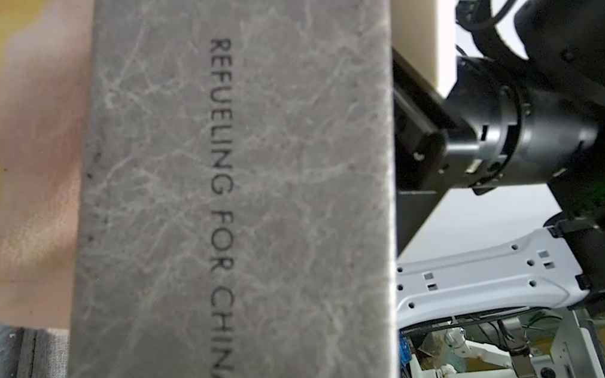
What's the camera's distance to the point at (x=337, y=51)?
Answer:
roughly 7.8cm
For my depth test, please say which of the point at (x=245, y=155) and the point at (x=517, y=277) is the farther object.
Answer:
the point at (x=517, y=277)
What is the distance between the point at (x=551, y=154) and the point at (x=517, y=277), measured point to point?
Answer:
roughly 26.6cm
